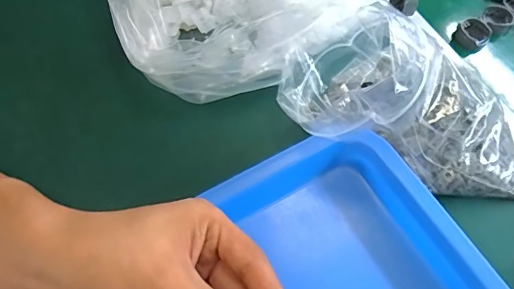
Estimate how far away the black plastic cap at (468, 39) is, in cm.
40.7
